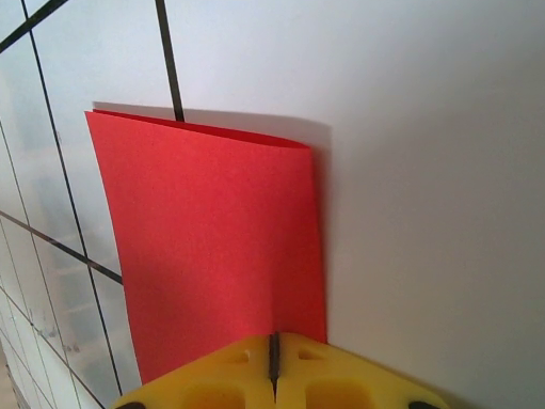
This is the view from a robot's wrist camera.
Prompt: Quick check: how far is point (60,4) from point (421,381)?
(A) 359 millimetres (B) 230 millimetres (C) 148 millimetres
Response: C

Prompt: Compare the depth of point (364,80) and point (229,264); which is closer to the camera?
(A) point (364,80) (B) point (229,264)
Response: A

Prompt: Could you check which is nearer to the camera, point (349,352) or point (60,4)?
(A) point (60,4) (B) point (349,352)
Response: B

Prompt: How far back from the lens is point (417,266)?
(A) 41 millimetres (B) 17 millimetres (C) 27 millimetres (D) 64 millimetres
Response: D

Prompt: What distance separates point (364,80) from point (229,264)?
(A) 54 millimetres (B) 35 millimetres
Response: A

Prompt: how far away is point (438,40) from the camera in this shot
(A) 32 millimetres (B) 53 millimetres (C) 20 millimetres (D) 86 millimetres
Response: B

